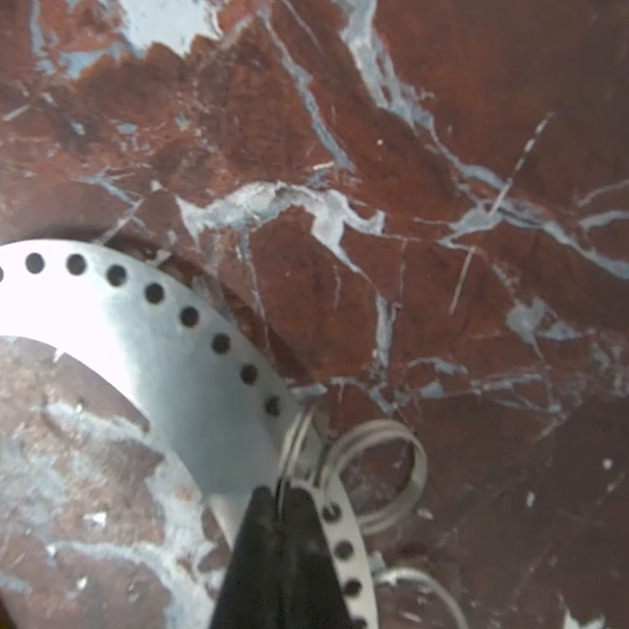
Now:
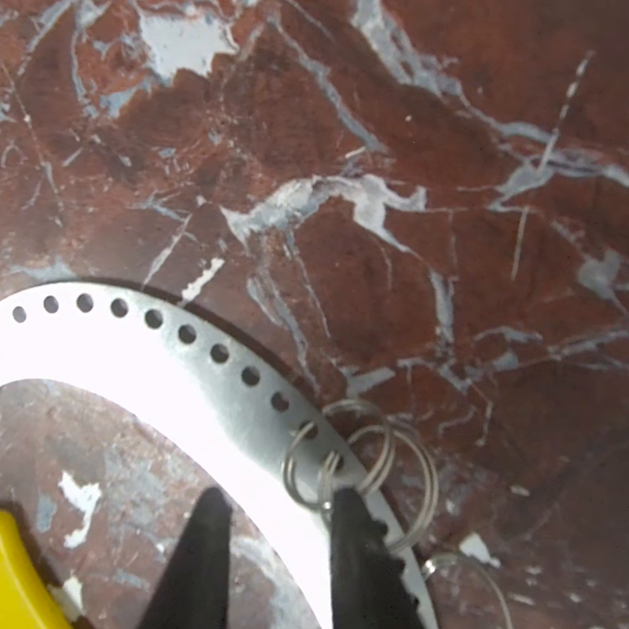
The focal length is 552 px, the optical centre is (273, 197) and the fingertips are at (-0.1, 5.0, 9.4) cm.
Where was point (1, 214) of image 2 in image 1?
out of view
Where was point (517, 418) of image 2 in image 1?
[433, 445]
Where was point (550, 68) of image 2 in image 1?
[514, 122]
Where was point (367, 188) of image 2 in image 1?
[329, 203]
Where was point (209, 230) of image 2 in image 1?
[159, 218]
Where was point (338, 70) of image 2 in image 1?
[320, 80]
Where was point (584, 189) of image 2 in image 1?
[525, 239]
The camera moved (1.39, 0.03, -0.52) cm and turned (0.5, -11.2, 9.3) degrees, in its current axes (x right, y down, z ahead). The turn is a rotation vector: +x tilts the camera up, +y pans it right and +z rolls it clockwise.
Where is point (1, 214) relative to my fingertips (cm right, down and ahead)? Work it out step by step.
Match in image 1: out of view, so can't triangulate
Depth: about 12.7 cm
Right of the camera = (x - centre x) * depth / focal length = (1 - 273) * 12.7 / 552 = -6.3 cm
Down from the camera = (y - centre y) * depth / focal length = (214 - 197) * 12.7 / 552 = 0.4 cm
From the fingertips = (right, down, depth) - fingertips = (-6.3, 0.4, 12.7) - (-0.1, 5.0, 9.4) = (-6.2, -4.6, 3.3) cm
Would closing now pinch that exact spot? no
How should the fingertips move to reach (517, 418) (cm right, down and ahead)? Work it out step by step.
Match in image 1: (433, 445)
Lens distortion: small
Without the rotation = (433, 445) rotated by (-0.5, 11.2, -9.3) degrees = (603, 432)
Disparity in x = 603 - 517 = 86 px
Pixels from centre = 603 - 273 = 330 px
Depth = (focal length * move right - pixels from centre * move ahead) / disparity = (552 * 1.39 - 330 * (-0.52)) / 86 = (767.28 - (-171.6)) / 86 = 938.88 / 86 = 10.9 cm
Right of the camera: about 4.9 cm
Down from the camera: about 4.1 cm
From the fingertips = (right, down, depth) - fingertips = (4.9, 4.1, 10.9) - (-0.1, 5.0, 9.4) = (5.0, -0.9, 1.5) cm
Would closing now pinch that exact spot? no
